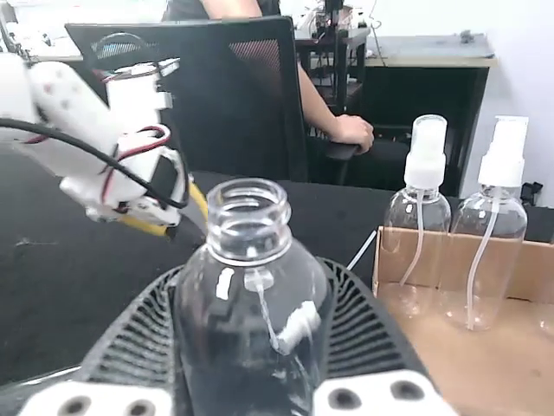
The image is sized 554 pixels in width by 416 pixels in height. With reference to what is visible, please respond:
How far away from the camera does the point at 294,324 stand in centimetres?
10.1

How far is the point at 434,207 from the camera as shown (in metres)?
0.271

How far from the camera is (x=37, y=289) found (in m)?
0.370

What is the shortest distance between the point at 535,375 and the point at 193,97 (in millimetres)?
686

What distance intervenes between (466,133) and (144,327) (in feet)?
7.148

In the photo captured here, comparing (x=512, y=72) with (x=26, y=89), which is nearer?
(x=26, y=89)

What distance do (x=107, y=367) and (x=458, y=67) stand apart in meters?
2.075

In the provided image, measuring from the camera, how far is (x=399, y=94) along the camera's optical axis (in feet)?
6.340

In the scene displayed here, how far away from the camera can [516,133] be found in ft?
0.750

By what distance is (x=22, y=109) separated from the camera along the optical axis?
0.618 ft

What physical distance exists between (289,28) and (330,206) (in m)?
0.363

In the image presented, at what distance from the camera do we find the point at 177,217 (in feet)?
0.892

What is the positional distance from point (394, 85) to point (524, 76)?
0.570 meters

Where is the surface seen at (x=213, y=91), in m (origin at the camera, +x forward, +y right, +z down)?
(0.757, -0.113, -0.216)

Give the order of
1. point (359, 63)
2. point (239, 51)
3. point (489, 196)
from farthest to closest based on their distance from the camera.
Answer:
point (359, 63) → point (239, 51) → point (489, 196)

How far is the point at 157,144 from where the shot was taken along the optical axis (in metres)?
0.240

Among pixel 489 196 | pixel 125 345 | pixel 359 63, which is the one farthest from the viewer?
pixel 359 63

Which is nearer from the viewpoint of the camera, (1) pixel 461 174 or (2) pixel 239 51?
(2) pixel 239 51

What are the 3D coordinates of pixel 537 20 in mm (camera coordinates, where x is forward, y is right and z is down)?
(1706, 1156, -802)

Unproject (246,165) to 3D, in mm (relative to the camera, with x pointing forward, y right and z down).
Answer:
(839, -56, -83)

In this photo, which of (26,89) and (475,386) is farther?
(475,386)

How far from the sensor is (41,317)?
33.8 centimetres

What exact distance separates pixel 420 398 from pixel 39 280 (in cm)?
39.9
